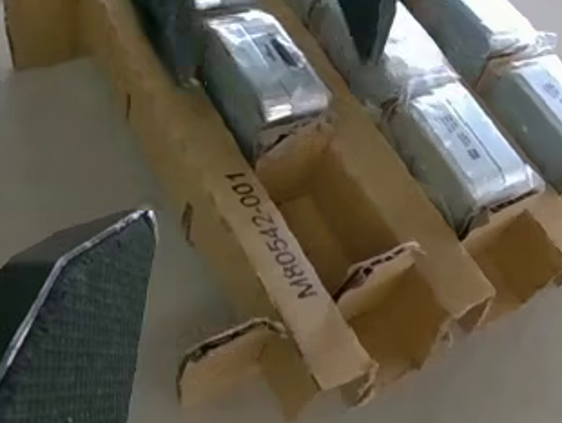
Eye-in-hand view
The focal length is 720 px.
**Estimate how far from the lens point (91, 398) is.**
I'd say 3.2 in.

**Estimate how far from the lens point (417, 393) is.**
I'd say 9.0 in.

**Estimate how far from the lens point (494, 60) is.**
I'd say 9.7 in.

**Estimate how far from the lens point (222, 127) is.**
I'd say 8.4 in.

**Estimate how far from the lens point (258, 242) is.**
I'd say 7.7 in.

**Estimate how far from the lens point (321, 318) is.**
I'd say 7.3 in.

